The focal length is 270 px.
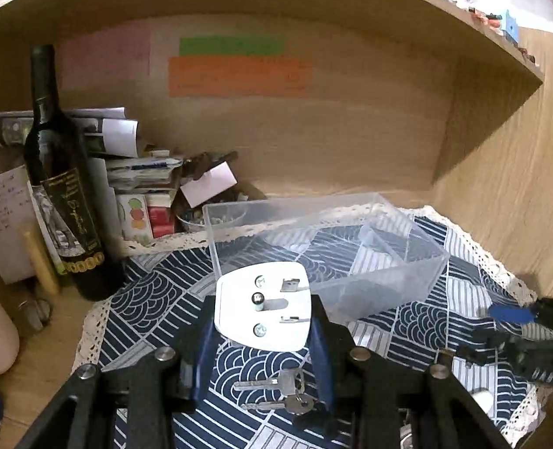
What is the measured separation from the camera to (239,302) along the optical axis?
0.099m

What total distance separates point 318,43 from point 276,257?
32.1 cm

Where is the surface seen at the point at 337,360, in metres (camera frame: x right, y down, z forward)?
(0.019, 0.041, 0.072)

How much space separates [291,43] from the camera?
1.073 feet

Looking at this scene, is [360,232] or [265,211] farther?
[360,232]

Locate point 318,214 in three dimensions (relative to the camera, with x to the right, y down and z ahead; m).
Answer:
(0.061, -0.015, 0.385)

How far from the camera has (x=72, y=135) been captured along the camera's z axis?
0.624 ft

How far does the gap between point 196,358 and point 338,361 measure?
4.3 centimetres

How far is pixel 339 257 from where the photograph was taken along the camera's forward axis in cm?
36.0

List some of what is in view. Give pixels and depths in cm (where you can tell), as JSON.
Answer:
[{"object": "patterned cloth", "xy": [158, 303], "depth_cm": 25.9}, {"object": "clear plastic box", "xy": [324, 254]}]

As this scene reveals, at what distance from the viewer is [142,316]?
0.797 ft

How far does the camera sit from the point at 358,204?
15.14 inches

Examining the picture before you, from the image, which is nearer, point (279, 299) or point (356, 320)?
point (279, 299)

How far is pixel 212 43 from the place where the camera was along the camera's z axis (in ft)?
1.000

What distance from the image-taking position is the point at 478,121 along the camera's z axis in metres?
0.360

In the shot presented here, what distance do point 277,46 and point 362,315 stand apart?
371 millimetres

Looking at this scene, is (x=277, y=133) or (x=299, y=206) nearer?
(x=299, y=206)

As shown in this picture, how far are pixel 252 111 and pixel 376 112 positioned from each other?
21.1 cm
